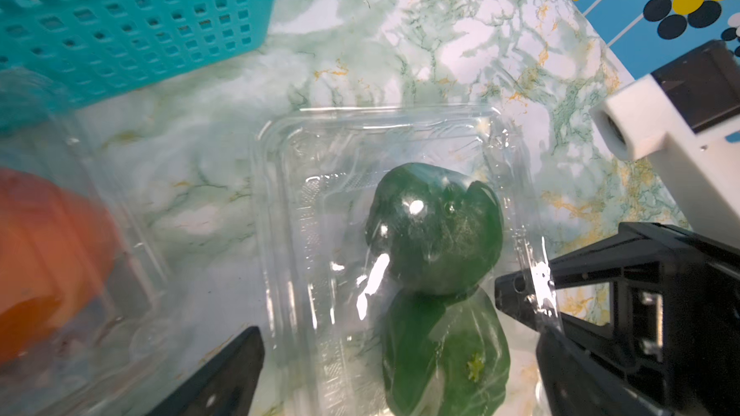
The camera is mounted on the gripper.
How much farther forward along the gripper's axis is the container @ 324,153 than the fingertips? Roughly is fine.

13 centimeters

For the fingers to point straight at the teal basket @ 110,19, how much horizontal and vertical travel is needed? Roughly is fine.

left by 13 centimeters, up by 9 centimeters

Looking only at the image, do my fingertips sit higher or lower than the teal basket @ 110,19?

lower

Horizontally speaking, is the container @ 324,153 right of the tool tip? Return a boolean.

false

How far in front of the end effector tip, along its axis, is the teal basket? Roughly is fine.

8 centimeters

